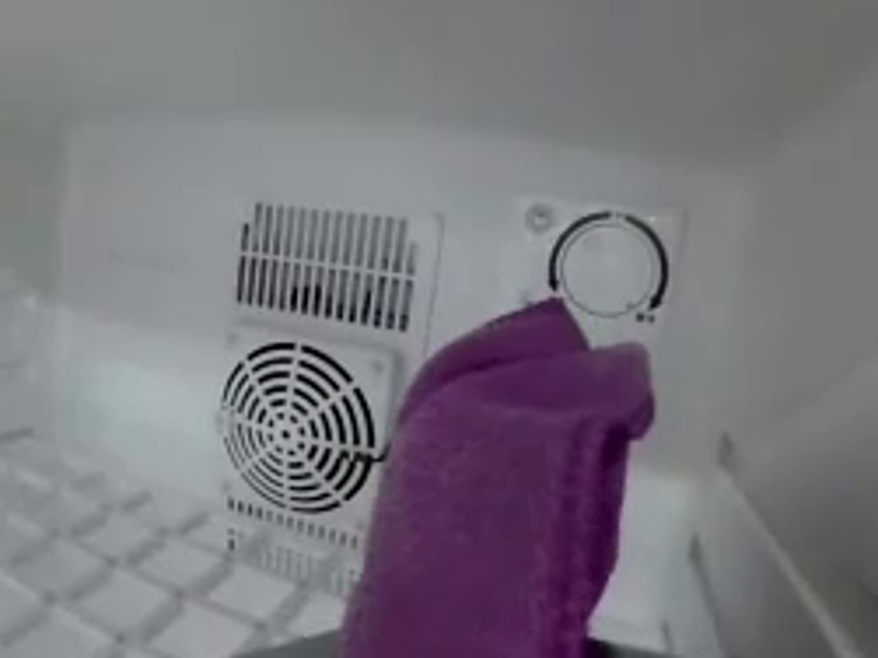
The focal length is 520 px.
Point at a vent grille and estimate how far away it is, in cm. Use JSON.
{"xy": [320, 264], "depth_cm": 21.9}
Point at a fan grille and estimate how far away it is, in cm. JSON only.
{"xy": [295, 418], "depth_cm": 22.5}
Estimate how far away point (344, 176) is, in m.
0.21
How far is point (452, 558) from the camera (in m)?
0.08
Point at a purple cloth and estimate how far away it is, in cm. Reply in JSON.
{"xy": [491, 554], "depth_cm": 7.8}
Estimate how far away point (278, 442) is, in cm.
23.0
